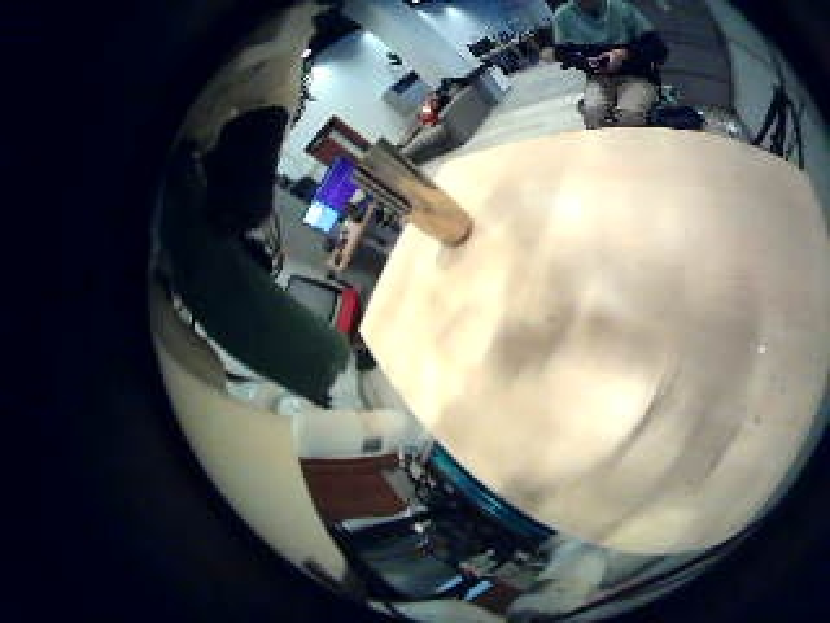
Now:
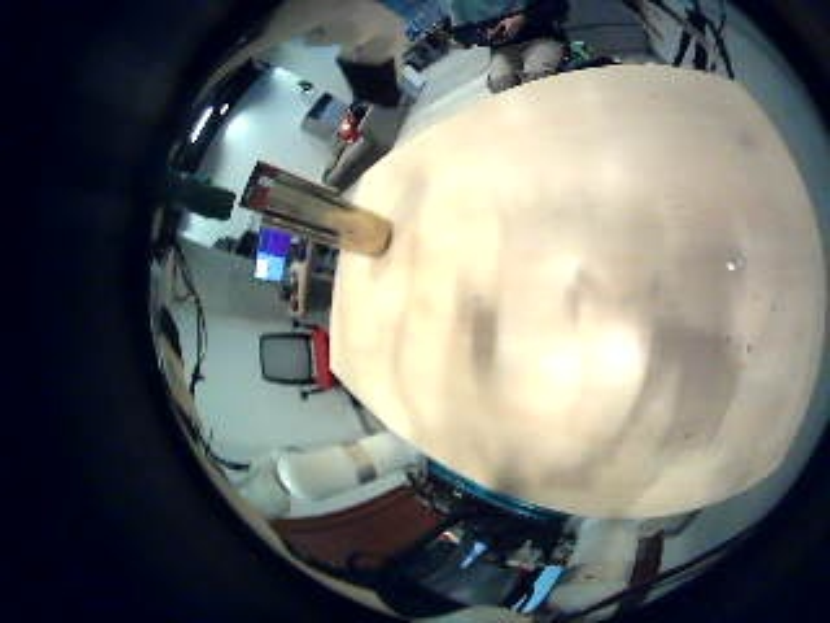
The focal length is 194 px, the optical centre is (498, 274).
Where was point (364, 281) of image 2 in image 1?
[429, 264]
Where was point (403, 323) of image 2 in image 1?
[459, 314]
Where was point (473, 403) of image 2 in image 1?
[508, 406]
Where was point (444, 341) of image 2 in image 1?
[498, 343]
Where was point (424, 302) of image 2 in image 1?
[487, 302]
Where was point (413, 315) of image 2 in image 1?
[472, 310]
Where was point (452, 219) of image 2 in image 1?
[534, 236]
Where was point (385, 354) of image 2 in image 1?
[429, 336]
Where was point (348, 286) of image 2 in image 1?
[410, 264]
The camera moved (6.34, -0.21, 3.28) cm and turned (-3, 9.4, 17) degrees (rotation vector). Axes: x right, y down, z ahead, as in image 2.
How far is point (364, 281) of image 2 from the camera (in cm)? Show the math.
In image 1: (429, 264)
Lens distortion: too large to triangulate
Depth ≈ 44.7 cm
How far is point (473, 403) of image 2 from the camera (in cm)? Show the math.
In image 1: (508, 406)
Lens distortion: too large to triangulate
Depth ≈ 24.3 cm
